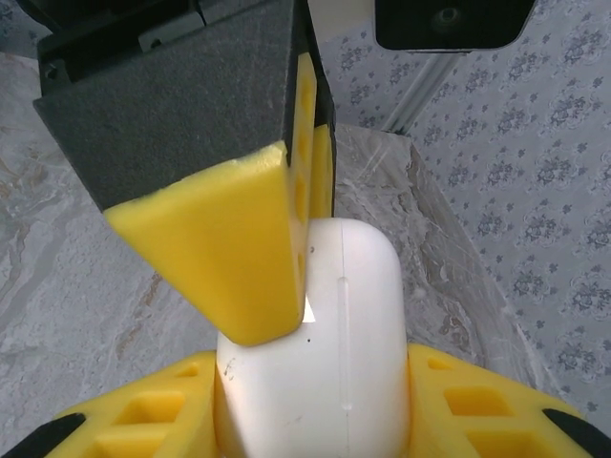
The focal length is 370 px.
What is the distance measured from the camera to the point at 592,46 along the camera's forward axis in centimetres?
51.2

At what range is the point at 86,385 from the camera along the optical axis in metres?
0.295

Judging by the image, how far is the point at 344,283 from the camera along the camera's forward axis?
3.25 inches

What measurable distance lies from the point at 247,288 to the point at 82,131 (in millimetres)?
43

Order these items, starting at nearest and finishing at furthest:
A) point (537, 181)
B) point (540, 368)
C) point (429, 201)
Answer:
point (540, 368) → point (537, 181) → point (429, 201)

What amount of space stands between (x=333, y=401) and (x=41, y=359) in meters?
0.316

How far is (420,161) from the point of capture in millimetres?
749

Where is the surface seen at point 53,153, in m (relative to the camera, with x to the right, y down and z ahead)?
(-0.285, -0.086, 0.417)

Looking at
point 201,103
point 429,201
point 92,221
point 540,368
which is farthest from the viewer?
point 429,201

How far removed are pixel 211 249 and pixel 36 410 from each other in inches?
12.02

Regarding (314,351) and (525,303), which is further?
(525,303)

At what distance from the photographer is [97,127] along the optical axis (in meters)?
0.069

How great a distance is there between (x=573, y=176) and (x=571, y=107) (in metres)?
0.100

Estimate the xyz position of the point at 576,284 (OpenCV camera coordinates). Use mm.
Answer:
(373, 77, 511)

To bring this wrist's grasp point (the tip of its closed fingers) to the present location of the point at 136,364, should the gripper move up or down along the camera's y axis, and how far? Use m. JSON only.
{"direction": "down", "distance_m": 0.081}

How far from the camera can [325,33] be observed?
12.6 cm

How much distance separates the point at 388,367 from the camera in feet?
0.254

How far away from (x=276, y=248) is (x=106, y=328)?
0.321 meters

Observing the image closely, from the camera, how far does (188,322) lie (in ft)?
1.179

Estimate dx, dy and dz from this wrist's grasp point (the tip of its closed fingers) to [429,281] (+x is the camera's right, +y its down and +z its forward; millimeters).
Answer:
(175, 40, 441)

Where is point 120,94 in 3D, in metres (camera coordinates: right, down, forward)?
(-0.035, -0.026, 0.070)

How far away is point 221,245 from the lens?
6.7 cm

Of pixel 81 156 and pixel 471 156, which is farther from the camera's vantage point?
pixel 471 156

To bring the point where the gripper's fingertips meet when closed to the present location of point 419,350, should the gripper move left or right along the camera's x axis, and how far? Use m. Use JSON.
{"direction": "right", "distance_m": 0.025}

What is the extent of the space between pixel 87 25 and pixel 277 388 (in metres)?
0.099

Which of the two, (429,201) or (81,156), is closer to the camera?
(81,156)

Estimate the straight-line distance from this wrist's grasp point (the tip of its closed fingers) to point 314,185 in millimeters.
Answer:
52
